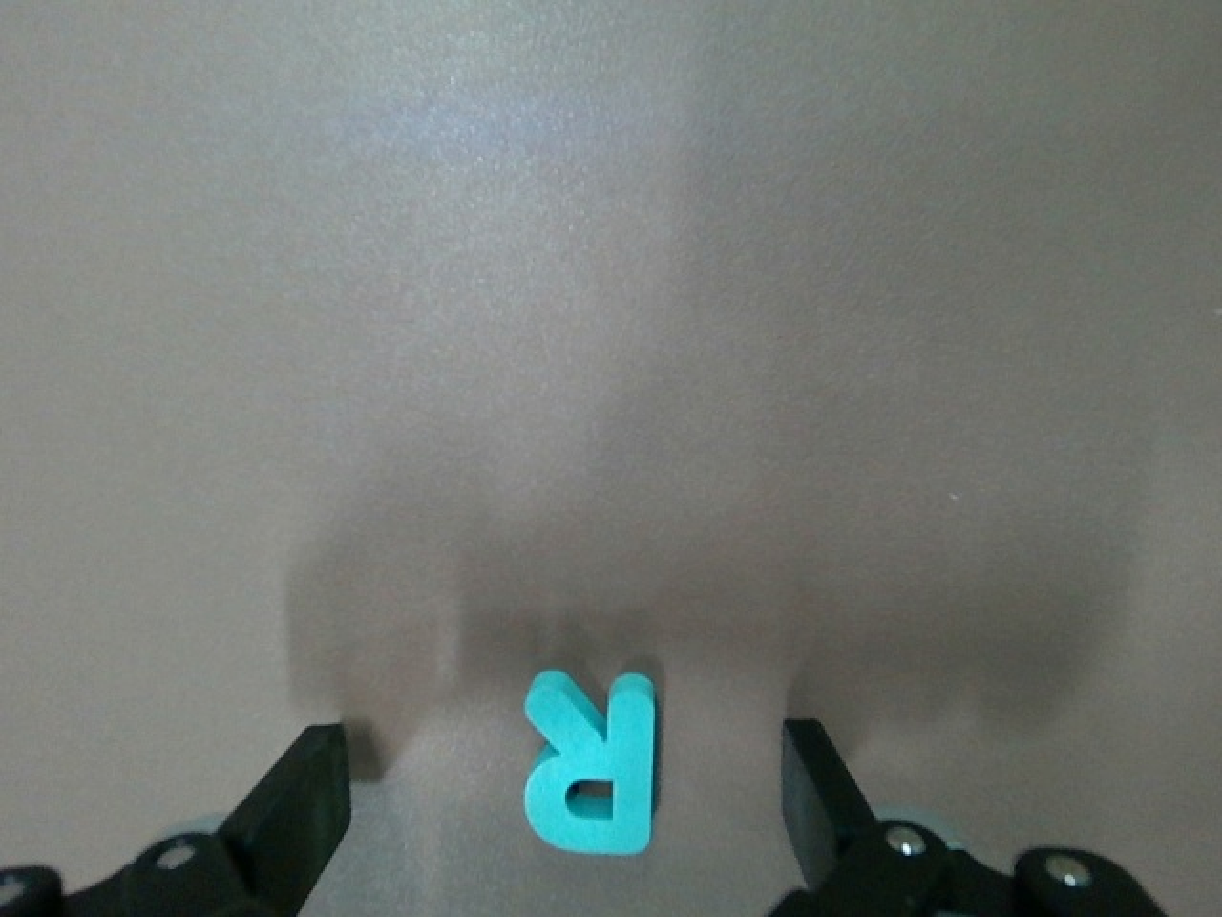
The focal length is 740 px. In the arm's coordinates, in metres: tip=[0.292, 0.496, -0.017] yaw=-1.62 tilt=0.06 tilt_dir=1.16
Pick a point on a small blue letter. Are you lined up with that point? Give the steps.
Small blue letter: pixel (592, 749)
Spot straight below the gripper: (566, 730)
Gap right in the image ≈ 0.008 m
Gap up in the image ≈ 0.005 m (measured parallel to the ground, though from here the point appears below the landing spot)
Image right, in the arm's axes = (cos(yaw), sin(yaw)) = (cos(-1.62), sin(-1.62)) = (-0.049, -0.999)
Image up, in the arm's axes = (-sin(yaw), cos(yaw)) = (0.999, -0.049)
Move = gap right · image right + gap up · image up = 0.008 · (-0.049, -0.999) + 0.005 · (0.999, -0.049) = (0.005, -0.008) m
Goal = tip + move = (0.292, 0.496) + (0.005, -0.008) = (0.297, 0.488) m
Length of the move = √(0.005² + (-0.008)²) = 0.009 m
Lined up (within 0.02 m)? 0.009 < 0.02, so yes
